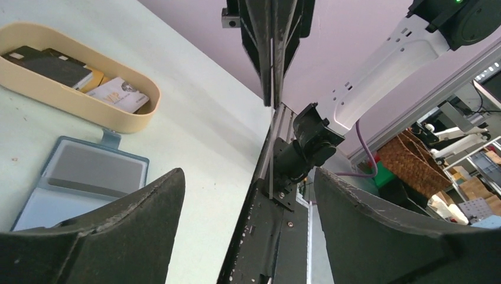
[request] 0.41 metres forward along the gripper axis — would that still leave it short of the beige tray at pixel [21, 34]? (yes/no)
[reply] No
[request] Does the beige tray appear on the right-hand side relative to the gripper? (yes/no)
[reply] No
